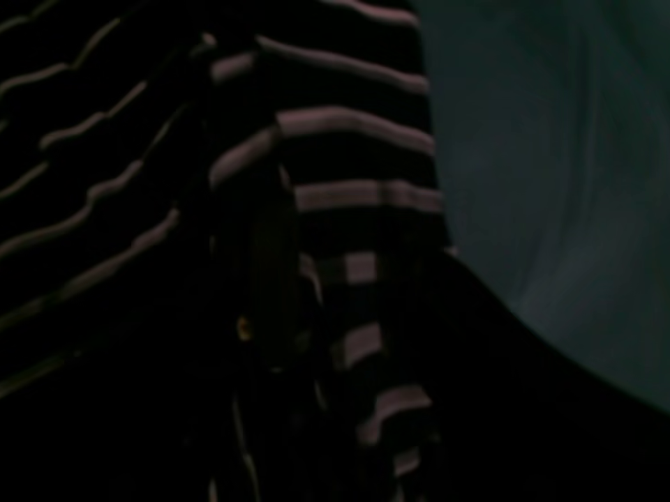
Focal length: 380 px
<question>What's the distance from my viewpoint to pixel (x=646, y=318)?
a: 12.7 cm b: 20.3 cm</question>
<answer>b</answer>
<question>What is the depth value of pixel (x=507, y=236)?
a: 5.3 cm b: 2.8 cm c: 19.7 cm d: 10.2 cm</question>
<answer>c</answer>
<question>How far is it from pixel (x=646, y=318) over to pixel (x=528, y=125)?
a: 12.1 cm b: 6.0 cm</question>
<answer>a</answer>
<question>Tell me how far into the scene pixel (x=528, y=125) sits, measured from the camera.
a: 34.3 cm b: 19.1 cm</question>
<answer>b</answer>
